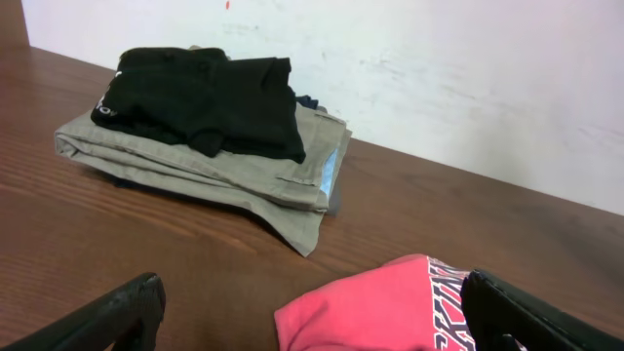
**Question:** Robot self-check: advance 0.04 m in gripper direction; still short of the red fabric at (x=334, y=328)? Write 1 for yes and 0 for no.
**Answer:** 1

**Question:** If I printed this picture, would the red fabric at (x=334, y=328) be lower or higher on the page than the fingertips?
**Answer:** lower

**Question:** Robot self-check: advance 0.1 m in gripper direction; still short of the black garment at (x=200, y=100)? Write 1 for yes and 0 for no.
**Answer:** 1

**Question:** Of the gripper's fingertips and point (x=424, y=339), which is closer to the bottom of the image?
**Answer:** point (x=424, y=339)

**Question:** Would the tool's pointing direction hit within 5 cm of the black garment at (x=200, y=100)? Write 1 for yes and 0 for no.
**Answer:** 0

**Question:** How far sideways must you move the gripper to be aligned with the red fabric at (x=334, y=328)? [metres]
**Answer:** right: 0.016 m

